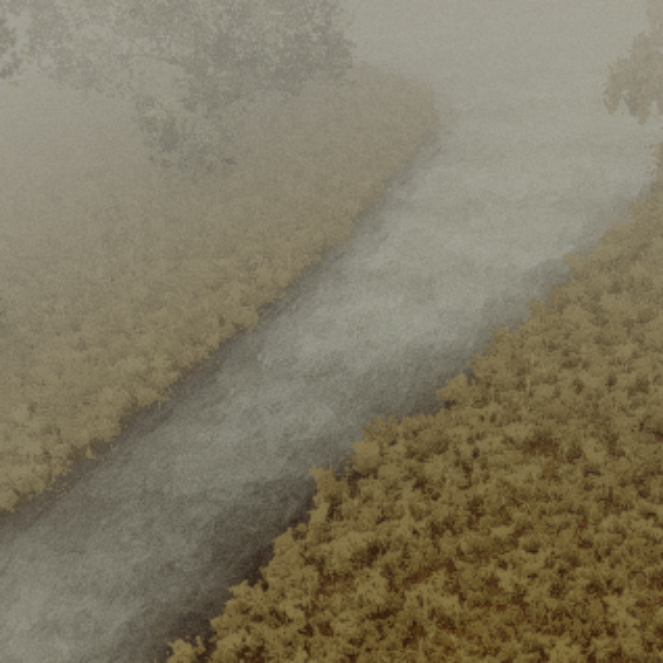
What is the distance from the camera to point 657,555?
10.2m

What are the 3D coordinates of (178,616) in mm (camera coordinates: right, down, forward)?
(-2791, 5187, 11723)

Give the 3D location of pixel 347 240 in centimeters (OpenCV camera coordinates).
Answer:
(64, -287, 2373)

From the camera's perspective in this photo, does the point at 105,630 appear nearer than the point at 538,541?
No

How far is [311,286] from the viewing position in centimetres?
2150

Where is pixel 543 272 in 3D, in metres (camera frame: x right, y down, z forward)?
(6.16, -1.62, 19.43)

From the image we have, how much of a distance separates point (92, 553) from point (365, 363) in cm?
782

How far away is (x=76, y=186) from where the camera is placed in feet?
109

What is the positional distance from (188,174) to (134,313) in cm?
1084

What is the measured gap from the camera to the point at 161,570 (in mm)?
12822

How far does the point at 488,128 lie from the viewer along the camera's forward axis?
30.7 m

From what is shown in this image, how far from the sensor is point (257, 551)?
41.4 ft

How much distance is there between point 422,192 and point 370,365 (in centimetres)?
1087

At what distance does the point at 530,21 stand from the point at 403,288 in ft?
110

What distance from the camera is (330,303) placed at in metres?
20.5

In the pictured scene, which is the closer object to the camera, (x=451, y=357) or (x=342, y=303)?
(x=451, y=357)

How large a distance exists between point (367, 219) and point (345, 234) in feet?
4.73

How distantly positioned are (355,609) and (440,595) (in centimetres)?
147

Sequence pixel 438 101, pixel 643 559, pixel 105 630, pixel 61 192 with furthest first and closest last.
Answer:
pixel 438 101
pixel 61 192
pixel 105 630
pixel 643 559

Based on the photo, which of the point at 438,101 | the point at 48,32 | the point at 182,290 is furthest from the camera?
the point at 438,101

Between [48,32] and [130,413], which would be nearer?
[130,413]
